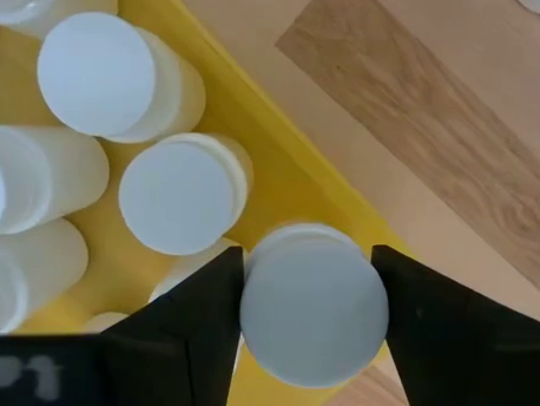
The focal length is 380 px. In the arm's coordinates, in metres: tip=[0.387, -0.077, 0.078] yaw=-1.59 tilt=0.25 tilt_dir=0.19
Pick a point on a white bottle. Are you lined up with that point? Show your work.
White bottle: pixel (311, 302)
Going straight down, the gripper lands at: (312, 264)
Error right in the image ~ -0.001 m
Error up in the image ~ -0.004 m
Image right, in the arm's axes = (cos(yaw), sin(yaw)) = (cos(-1.59), sin(-1.59)) = (-0.019, -1.000)
Image up, in the arm's axes = (-sin(yaw), cos(yaw)) = (1.000, -0.019)
Move = error right * image right + error up * image up = -0.001 * (-0.019, -1.000) + (-0.004) * (1.000, -0.019) = (-0.004, 0.001) m
New position = tip + move = (0.387, -0.077) + (-0.004, 0.001) = (0.383, -0.076) m
Length of the move = sqrt((-0.004)**2 + 0.001**2) = 0.004 m
Lined up (within 0.02 m)? 0.004 < 0.02, so yes
